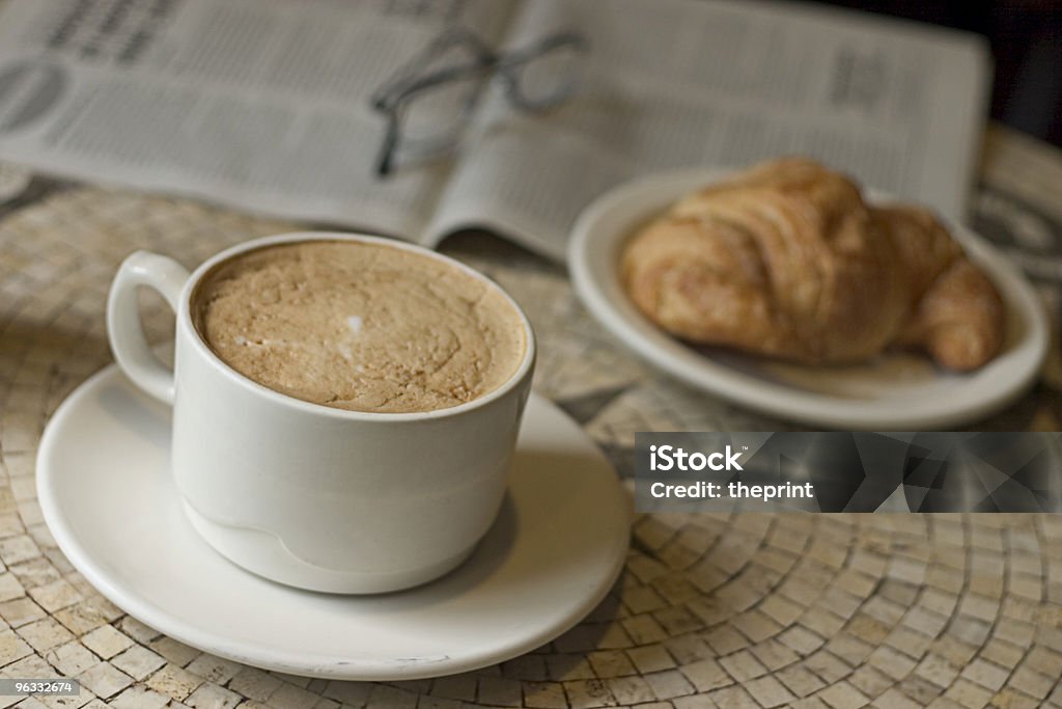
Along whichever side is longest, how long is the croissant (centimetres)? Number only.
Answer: 14.0
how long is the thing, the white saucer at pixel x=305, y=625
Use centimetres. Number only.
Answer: 15.1
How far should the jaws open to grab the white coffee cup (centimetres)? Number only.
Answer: 9.2
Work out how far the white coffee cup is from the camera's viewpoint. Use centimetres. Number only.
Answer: 41.1
